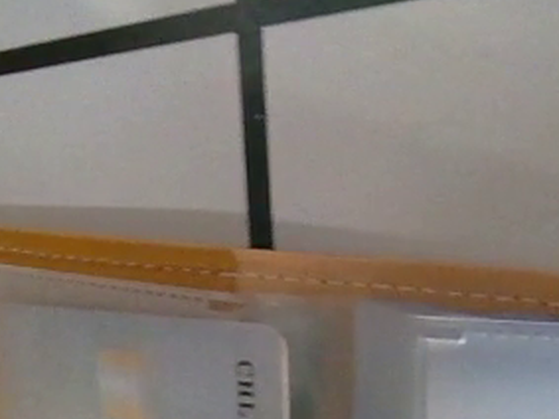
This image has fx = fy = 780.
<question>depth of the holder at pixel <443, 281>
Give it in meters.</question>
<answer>I'd estimate 0.097m.</answer>
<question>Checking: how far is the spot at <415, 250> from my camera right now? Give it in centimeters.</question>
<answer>Roughly 9.9cm from the viewpoint.</answer>
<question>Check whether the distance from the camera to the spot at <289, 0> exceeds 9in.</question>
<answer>no</answer>
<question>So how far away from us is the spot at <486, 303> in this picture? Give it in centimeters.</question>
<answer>Maybe 9.4cm.</answer>
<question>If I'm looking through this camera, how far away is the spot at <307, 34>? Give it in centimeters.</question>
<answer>Somewhere near 10.5cm.</answer>
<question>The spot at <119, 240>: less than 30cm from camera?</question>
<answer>yes</answer>
